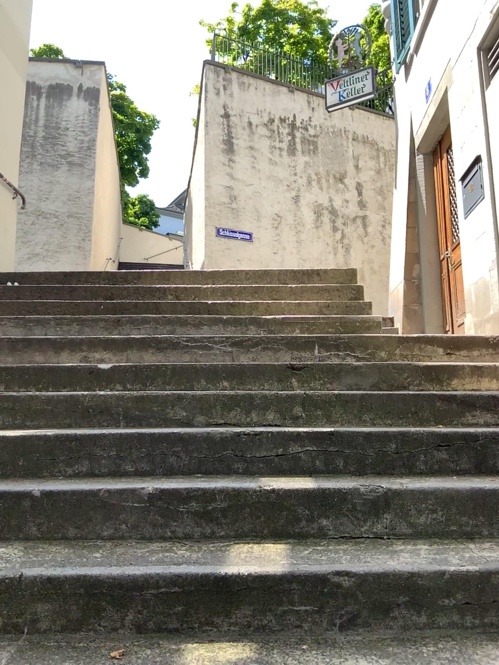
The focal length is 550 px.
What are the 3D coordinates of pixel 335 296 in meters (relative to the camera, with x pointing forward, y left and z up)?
(3.80, -0.58, 0.24)

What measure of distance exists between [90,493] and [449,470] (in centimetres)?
128

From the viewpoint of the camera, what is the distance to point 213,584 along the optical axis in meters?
1.47

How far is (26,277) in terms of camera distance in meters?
4.23

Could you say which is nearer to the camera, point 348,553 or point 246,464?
point 348,553

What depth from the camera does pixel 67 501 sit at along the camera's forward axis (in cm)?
181

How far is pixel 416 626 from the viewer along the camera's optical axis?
1426 millimetres

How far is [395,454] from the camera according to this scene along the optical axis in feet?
6.95

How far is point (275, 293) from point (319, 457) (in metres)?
1.88

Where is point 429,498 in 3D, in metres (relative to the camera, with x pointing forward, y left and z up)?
(1.85, -0.59, -0.56)

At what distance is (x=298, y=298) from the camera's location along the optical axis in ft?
12.2

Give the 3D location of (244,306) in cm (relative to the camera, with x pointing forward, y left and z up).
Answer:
(358, 4, 16)

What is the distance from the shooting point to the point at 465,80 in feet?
15.2

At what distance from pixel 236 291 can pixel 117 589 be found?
8.65 feet

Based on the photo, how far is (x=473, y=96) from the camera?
447 cm

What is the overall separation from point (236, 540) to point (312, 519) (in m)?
0.25

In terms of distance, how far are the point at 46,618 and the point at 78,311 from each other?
7.73 feet

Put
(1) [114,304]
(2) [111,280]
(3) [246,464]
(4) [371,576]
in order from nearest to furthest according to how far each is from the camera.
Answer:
(4) [371,576] → (3) [246,464] → (1) [114,304] → (2) [111,280]

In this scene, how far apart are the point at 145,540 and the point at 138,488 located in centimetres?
19

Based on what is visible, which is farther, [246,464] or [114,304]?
[114,304]

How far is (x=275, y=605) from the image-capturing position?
4.78ft

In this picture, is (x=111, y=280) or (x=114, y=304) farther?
(x=111, y=280)

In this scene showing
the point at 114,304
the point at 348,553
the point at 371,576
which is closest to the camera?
the point at 371,576
